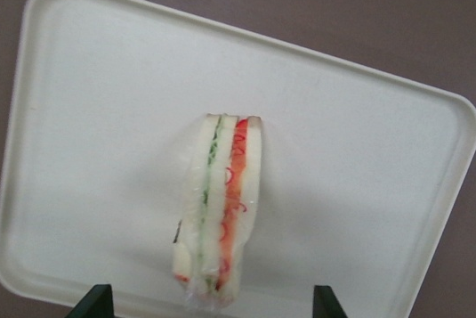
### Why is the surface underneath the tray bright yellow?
It isn't yellow; it's a dark brownish colour.

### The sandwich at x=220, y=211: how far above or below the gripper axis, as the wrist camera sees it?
20mm up

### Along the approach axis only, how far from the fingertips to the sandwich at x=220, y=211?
70mm

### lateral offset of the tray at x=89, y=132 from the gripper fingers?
114mm left

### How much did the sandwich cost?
I can't tell its price from the photo.

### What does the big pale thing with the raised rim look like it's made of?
Probably plastic.

